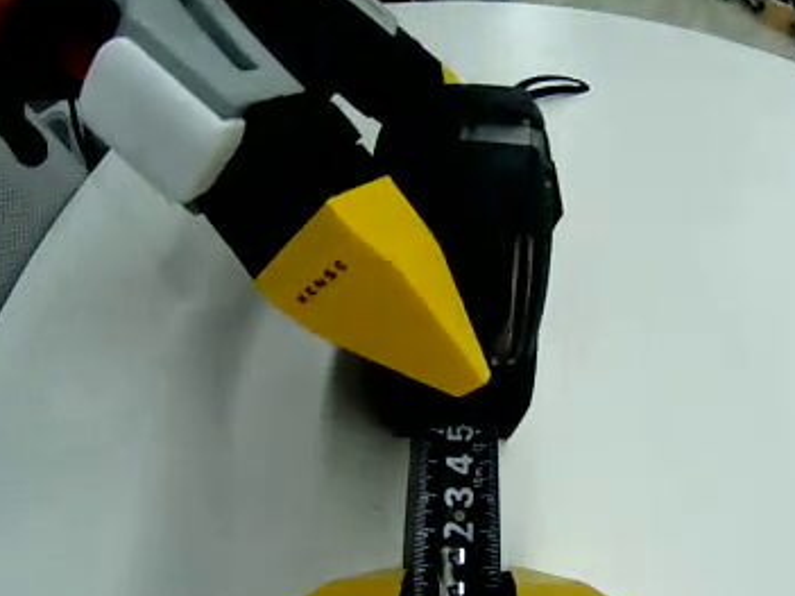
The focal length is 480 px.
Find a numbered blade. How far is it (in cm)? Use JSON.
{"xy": [451, 542], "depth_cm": 11.2}
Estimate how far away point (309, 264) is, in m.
0.082
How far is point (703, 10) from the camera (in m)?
2.873
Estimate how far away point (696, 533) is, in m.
0.130
